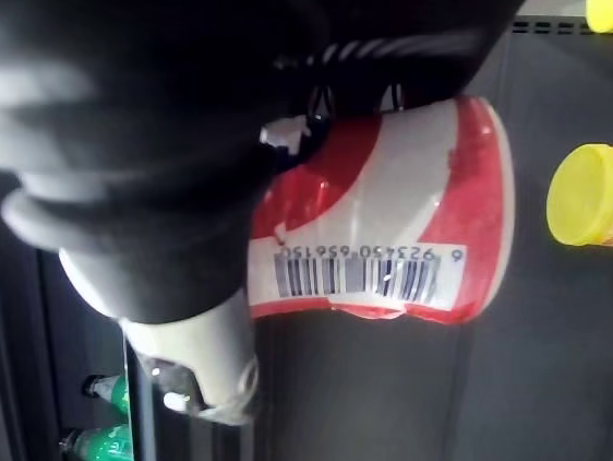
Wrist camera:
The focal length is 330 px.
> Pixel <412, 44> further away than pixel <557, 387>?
no
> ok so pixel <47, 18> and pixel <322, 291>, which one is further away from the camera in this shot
pixel <322, 291>
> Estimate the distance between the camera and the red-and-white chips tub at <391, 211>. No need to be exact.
8 centimeters
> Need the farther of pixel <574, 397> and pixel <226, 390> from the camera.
pixel <574, 397>
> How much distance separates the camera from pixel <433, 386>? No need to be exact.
43 centimeters
